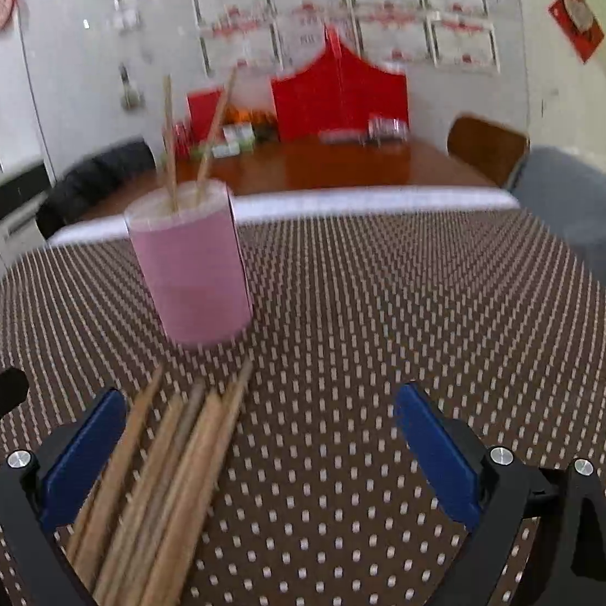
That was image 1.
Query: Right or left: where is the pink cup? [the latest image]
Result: Left
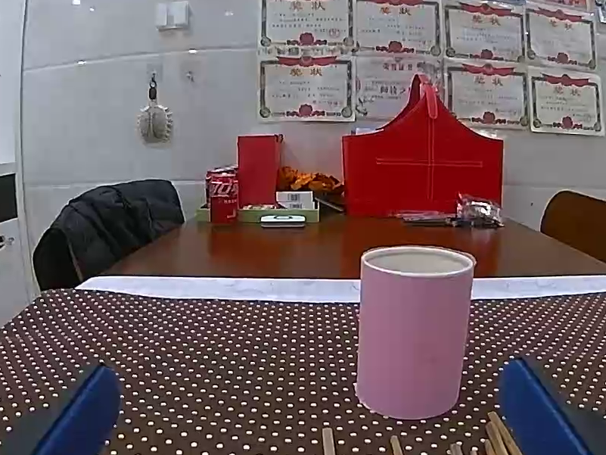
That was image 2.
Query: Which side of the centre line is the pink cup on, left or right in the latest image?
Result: Right
